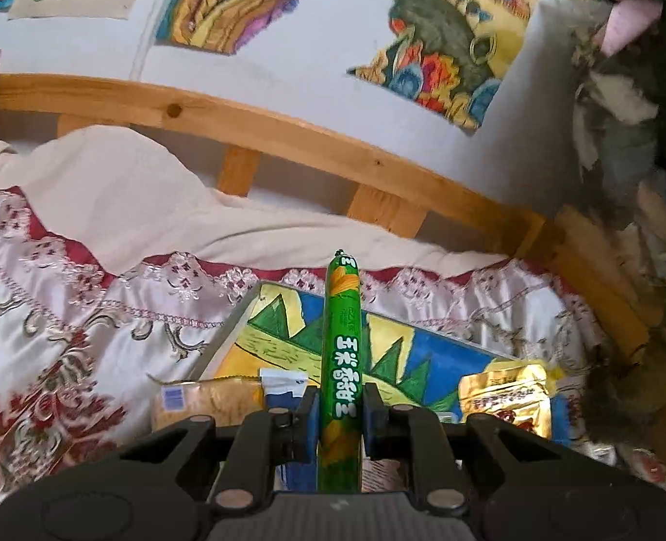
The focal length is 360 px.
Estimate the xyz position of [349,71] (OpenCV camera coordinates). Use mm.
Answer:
(23, -293, 469)

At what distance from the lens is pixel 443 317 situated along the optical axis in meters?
0.43

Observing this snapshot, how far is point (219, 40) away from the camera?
0.41 metres

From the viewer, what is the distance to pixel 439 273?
1.582 ft

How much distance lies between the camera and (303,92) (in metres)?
0.48

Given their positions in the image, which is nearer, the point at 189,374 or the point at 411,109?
the point at 189,374

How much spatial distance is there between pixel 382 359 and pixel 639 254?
38.9 centimetres

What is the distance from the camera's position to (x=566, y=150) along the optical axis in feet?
1.85

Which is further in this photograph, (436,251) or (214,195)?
(436,251)

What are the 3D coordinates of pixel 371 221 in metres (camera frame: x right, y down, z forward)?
(0.057, -0.073, 0.531)

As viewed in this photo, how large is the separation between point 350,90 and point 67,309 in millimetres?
458

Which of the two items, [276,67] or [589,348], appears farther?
[276,67]

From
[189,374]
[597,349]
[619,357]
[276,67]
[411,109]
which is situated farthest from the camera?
[411,109]

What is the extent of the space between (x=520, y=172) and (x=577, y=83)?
210 mm

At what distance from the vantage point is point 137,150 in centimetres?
38.0

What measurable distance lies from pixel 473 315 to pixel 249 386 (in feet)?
1.05

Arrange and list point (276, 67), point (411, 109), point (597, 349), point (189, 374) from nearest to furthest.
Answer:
point (189, 374), point (597, 349), point (276, 67), point (411, 109)

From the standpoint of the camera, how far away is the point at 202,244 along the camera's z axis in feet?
1.26

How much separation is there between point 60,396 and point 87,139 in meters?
0.31

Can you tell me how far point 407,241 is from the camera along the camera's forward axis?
50.0cm

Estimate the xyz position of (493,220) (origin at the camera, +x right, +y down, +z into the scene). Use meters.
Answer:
(0.270, -0.089, 0.563)

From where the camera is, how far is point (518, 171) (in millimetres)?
584

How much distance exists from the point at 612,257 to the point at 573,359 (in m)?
0.21
